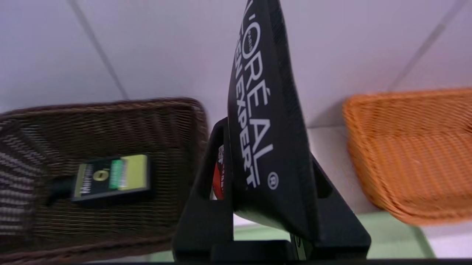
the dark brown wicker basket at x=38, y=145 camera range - 36 cm
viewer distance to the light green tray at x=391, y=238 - 34 cm
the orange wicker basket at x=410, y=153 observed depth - 41 cm
